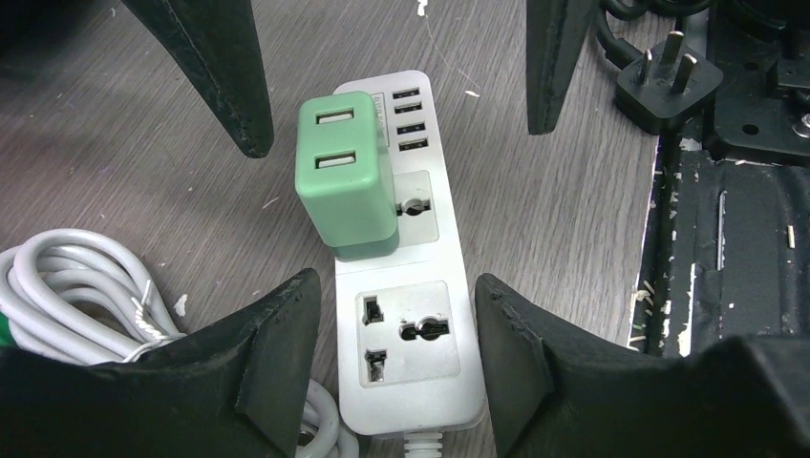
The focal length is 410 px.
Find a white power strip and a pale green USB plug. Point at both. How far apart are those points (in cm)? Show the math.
White power strip: at (409, 357), depth ≈ 13.7 cm
Pale green USB plug: at (344, 176), depth ≈ 11.9 cm
Offset across the image ≈ 6.1 cm
Depth offset = 13.7 − 11.9 = 1.8 cm
Total distance = √(offset across the image² + depth offset²) = √(6.1² + 1.8²) = 6.4 cm
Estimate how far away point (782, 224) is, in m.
0.17
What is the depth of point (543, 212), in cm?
18.9
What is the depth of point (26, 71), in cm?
30.0
